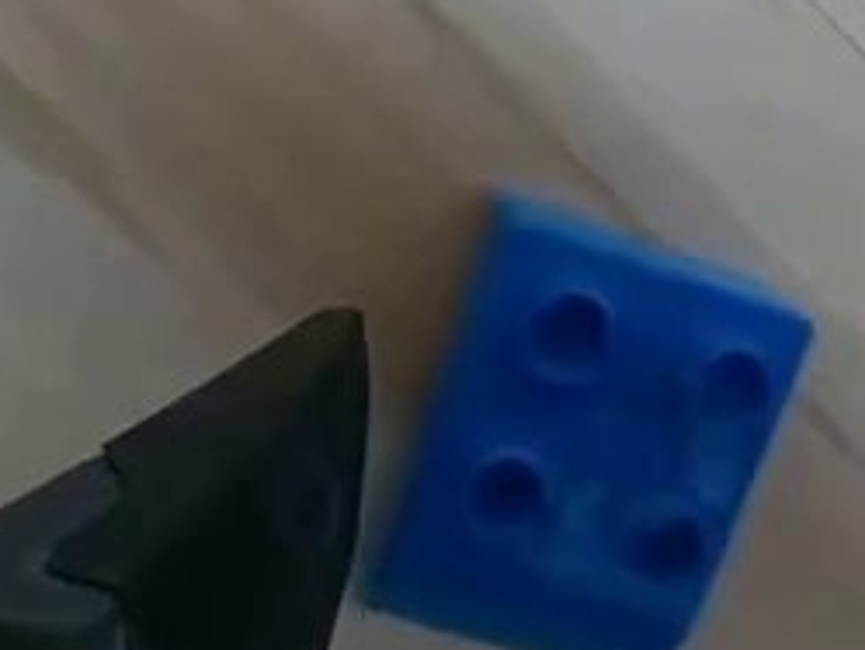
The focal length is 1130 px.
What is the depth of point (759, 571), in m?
0.13
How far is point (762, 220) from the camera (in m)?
0.12
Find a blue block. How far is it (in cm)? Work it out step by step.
Position in the image: (620, 373)
Edge pixels: (437, 398), (744, 499)
Apparent size = √((744 − 437)² + (499 − 398)²) = 323 px
Actual size ≈ 3.1 cm
Distance from the camera = focal length × actual size ÷ apparent size = 1130 × 3.1 ÷ 323 = 10.8 cm
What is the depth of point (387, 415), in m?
0.12
